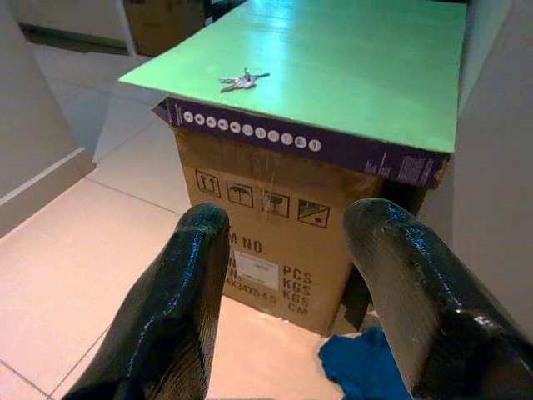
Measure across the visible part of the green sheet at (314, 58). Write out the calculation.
Physical span ≈ 43.5 cm
Opposite edges: (186, 41), (457, 78)
Span in the image = √((457 − 186)² + (78 − 41)²) = 274 px
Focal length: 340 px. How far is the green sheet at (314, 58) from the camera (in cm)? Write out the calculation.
Depth = focal length × physical span / span in the image = 340 × 43.5 / 274 = 54.0 cm
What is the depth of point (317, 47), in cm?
55.4
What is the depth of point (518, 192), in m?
0.417
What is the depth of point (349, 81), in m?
0.465
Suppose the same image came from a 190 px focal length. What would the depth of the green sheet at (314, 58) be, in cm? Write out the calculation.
Depth = focal length × physical span / span in the image = 190 × 43.5 / 274 = 30.2 cm
